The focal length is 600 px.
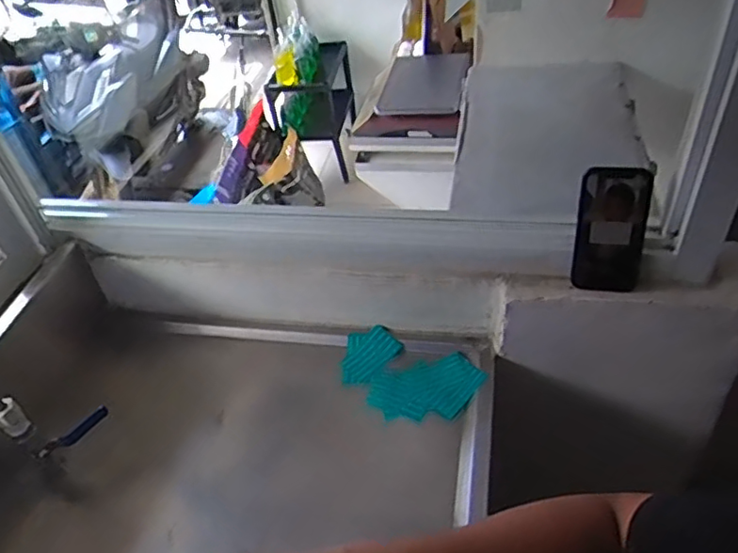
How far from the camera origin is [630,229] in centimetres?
67.5

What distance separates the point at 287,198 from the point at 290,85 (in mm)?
474

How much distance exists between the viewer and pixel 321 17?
2340mm

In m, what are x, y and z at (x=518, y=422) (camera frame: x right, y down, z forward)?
(0.215, 0.211, 0.866)

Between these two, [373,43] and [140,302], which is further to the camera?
[373,43]

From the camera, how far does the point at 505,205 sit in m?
0.912

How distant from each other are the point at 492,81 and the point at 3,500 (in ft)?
3.583

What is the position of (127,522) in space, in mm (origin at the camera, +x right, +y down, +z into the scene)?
(-334, 341, 831)

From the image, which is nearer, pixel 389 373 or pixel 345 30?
pixel 389 373

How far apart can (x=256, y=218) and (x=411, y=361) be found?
287 millimetres

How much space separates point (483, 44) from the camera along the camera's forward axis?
4.314 ft

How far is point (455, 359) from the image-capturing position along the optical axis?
2.624ft

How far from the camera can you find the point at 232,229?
80.7cm

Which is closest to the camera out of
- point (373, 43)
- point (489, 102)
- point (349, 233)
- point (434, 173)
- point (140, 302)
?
point (349, 233)

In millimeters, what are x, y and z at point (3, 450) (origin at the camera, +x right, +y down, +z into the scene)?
(-471, 224, 773)

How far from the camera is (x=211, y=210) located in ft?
2.681

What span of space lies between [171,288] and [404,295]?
34.0 centimetres

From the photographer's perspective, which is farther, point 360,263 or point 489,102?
point 489,102

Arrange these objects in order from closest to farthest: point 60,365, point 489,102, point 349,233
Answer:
point 349,233 < point 60,365 < point 489,102

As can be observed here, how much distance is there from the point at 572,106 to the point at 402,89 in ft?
1.932

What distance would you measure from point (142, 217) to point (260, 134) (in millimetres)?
1489

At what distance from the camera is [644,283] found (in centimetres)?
70.6

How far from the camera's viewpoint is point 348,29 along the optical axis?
2.263m
